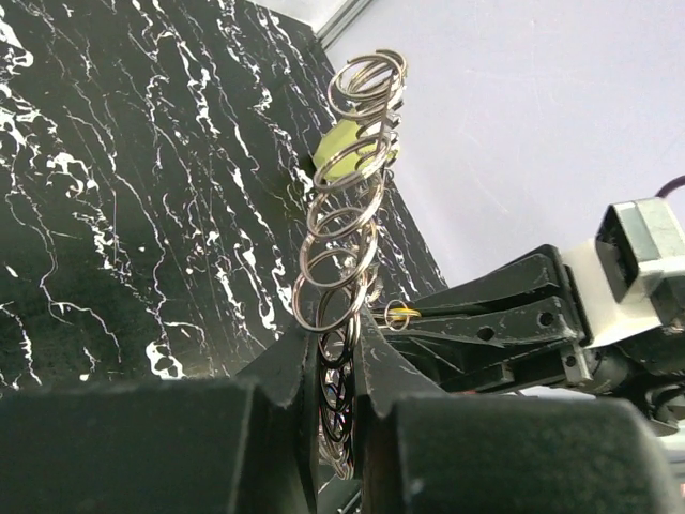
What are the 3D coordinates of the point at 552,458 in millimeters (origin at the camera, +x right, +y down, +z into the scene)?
(16, 15, 32)

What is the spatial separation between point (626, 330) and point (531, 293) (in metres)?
0.05

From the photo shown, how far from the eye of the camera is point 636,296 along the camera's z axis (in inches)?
7.96

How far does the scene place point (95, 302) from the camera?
343mm

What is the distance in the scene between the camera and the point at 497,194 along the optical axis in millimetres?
767

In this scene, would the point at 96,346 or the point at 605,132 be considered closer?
the point at 96,346

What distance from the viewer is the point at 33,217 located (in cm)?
33.5

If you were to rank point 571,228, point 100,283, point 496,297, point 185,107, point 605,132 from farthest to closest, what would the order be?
point 571,228
point 605,132
point 185,107
point 100,283
point 496,297

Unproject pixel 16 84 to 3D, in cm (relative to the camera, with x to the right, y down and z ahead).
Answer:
(-29.4, -15.9, 37.1)

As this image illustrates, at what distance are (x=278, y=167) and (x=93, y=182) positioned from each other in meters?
0.26

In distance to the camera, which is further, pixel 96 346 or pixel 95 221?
pixel 95 221

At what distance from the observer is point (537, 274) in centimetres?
23.2

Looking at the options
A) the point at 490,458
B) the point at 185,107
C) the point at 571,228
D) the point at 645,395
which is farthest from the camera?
the point at 571,228

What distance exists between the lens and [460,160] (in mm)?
791

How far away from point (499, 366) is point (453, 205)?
1.993 ft

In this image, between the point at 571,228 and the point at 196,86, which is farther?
the point at 571,228

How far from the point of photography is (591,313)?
0.23m

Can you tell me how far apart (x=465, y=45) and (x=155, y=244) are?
0.65m

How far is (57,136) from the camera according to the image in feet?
1.24

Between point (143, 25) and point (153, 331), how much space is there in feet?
1.29

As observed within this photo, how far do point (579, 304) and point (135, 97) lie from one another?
0.48 metres

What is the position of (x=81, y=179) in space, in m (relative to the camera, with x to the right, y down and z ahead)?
(-0.239, -0.074, 0.377)

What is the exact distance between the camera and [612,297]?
0.21 m
